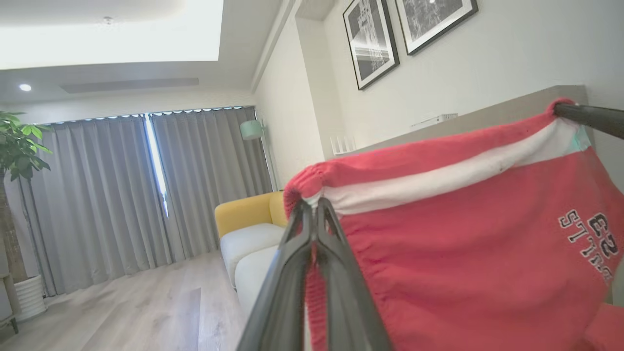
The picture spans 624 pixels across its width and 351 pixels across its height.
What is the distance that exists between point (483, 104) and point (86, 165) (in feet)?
13.356

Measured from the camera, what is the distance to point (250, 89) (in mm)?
3681

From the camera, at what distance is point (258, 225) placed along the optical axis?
260.1 cm

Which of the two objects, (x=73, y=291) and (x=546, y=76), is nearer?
(x=546, y=76)

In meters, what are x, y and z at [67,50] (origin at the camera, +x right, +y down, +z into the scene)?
(-2.286, -1.274, 2.075)

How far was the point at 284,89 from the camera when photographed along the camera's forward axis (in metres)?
2.560

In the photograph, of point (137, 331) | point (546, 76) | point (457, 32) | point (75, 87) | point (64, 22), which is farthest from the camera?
point (75, 87)

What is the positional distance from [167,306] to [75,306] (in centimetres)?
120.9

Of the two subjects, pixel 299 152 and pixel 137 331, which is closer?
pixel 137 331

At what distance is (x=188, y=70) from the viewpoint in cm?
290.9

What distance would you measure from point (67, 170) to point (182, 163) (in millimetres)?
1308

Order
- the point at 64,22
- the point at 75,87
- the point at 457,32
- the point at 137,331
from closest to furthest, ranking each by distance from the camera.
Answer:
the point at 457,32 → the point at 137,331 → the point at 64,22 → the point at 75,87

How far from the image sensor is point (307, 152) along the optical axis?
7.693ft

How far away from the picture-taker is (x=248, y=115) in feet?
12.346

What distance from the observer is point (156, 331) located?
147.9cm

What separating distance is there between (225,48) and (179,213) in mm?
2219

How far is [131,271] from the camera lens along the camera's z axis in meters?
3.003

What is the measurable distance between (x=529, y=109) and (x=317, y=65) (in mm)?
1699

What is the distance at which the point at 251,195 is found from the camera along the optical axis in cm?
367.8

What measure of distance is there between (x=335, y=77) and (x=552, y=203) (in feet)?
7.238

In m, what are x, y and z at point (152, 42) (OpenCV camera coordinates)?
(-1.582, -1.436, 2.290)

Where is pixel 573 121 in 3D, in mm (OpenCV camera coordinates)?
(253, -63, 217)

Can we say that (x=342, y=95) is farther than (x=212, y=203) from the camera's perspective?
No
